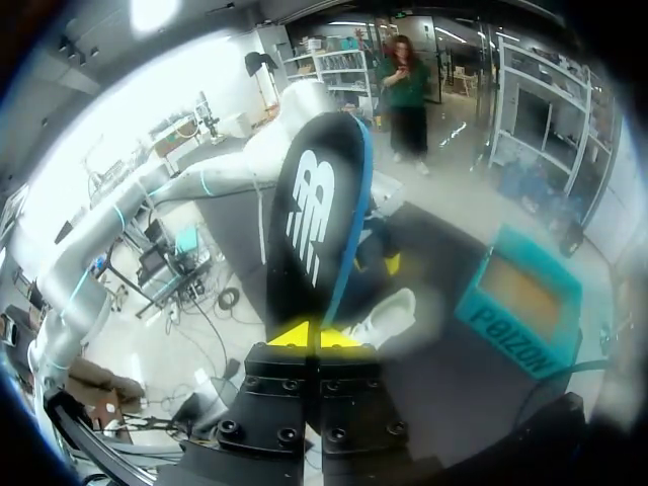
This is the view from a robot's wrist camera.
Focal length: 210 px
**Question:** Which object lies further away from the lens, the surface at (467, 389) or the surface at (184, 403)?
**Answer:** The surface at (184, 403)

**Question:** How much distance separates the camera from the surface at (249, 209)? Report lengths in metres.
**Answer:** 1.001 m

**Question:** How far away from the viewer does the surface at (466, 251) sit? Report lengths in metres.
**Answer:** 0.603 m

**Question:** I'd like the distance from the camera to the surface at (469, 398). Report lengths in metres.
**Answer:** 0.333 m

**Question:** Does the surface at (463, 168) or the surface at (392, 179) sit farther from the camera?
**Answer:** The surface at (463, 168)

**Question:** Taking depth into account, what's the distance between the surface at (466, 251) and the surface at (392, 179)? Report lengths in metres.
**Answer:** 0.388 m

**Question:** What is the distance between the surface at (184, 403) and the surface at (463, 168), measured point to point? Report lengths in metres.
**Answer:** 3.390 m

